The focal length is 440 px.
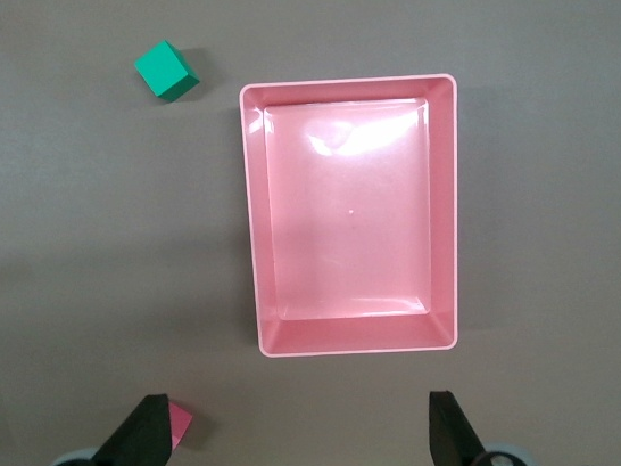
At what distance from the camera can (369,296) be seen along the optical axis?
2.048 feet

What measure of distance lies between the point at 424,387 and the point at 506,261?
0.722ft

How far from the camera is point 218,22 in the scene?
0.577 m

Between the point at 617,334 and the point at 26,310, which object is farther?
the point at 26,310

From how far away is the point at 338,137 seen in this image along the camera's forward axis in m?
0.591

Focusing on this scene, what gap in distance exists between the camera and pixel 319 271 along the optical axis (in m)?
0.623

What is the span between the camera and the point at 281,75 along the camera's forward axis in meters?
0.583

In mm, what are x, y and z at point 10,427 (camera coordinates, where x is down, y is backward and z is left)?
(301, -692, 463)

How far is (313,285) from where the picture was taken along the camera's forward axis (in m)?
0.626

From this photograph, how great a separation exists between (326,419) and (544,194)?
452 mm

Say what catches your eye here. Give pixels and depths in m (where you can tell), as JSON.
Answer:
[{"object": "pink cube", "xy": [180, 424], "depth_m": 0.642}, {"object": "pink bin", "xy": [249, 225]}]

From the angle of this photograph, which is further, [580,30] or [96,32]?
[96,32]

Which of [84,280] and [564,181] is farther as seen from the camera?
[84,280]

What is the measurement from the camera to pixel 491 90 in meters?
0.569

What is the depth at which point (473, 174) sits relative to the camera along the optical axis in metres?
0.588

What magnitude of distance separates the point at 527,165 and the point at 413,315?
0.843ft

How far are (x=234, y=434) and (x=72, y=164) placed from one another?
1.504 ft

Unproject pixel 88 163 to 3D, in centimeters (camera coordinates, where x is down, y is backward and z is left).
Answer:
(-9.5, -61.8, 30.6)
